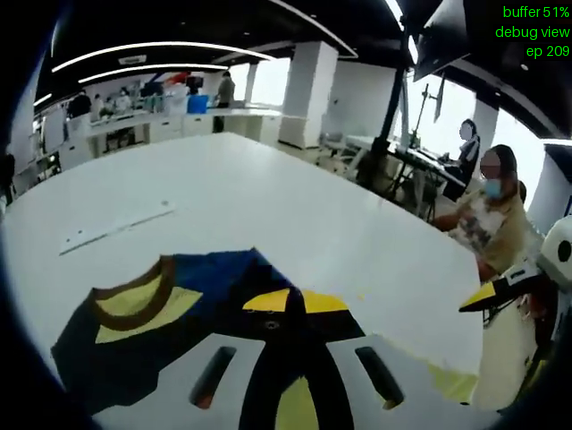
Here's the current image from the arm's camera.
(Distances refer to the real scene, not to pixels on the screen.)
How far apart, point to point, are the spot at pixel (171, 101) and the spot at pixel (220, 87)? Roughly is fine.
approx. 9 ft
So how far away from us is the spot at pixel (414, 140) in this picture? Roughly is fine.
approx. 4 ft
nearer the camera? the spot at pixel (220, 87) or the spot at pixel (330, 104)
the spot at pixel (220, 87)
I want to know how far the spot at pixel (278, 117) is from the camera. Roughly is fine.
approx. 9 ft
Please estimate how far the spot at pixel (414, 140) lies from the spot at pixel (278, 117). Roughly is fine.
approx. 7 ft
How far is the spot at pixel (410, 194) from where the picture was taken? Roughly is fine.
approx. 6 ft
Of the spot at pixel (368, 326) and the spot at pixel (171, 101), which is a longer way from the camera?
the spot at pixel (171, 101)
